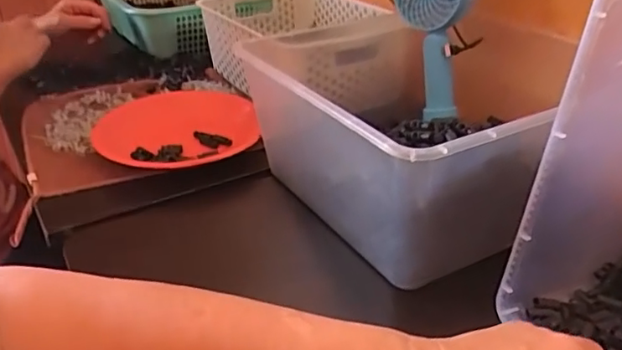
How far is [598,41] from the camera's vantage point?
35.1cm

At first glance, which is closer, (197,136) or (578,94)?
(578,94)

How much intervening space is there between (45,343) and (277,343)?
0.368ft

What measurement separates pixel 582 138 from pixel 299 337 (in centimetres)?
24.6

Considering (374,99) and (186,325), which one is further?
(374,99)

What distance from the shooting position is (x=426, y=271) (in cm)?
46.4

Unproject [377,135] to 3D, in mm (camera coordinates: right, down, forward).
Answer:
(45, -27, 391)

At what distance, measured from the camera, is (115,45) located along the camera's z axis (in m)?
1.048

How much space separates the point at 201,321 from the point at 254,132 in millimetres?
418

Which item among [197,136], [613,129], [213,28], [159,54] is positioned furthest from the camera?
[159,54]

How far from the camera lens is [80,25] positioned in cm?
93.0

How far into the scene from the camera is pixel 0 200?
2.697 ft

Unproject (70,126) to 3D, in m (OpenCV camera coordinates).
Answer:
(-0.304, -0.062, 0.732)

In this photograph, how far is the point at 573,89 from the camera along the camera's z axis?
0.366 m

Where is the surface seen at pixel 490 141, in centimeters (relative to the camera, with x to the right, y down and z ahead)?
(12.1, -2.3, 39.0)

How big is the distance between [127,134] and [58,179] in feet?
0.304

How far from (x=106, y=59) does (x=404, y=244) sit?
77.5 cm

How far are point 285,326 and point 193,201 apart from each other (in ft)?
1.087

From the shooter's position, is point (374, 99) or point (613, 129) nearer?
point (613, 129)

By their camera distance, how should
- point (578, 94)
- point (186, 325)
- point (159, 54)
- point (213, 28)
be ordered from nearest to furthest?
point (186, 325), point (578, 94), point (213, 28), point (159, 54)

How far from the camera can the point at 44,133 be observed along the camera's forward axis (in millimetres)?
732

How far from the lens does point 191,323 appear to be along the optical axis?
0.969 feet

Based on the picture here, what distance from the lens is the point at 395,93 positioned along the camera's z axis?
0.765 m
